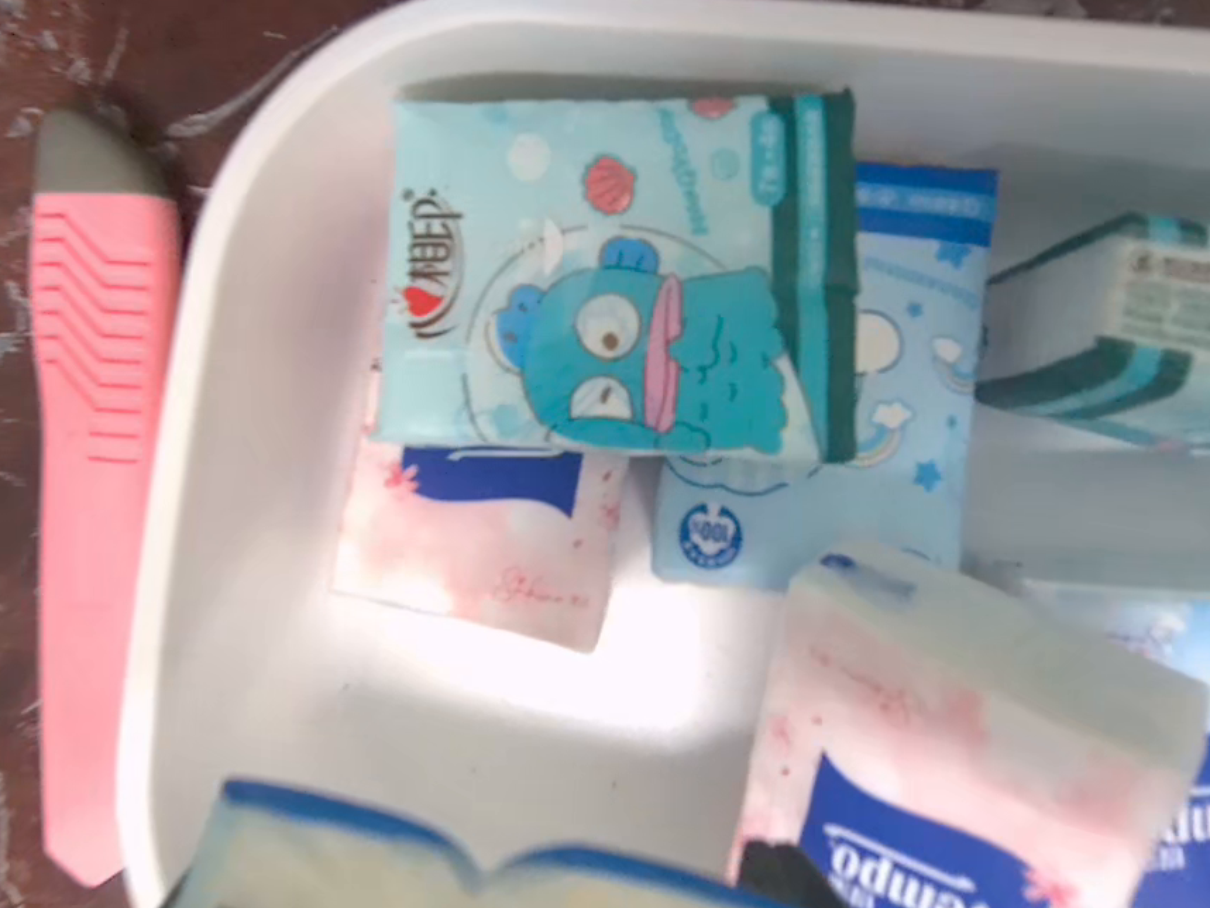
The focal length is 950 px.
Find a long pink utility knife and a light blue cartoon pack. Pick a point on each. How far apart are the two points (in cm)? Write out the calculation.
Long pink utility knife: pixel (109, 217), depth: about 20.7 cm
Light blue cartoon pack: pixel (625, 241), depth: about 14.5 cm
Difference in the image plane: about 10.4 cm
Depth difference = 20.7 - 14.5 = 6.2 cm
Total distance = sqrt(difference in the image plane^2 + depth difference^2) = sqrt(10.4^2 + 6.2^2) = 12.1 cm
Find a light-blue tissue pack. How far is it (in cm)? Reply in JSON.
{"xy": [748, 518], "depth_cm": 16.8}
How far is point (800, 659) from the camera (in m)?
0.147
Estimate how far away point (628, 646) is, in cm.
19.6
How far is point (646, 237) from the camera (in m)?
0.145
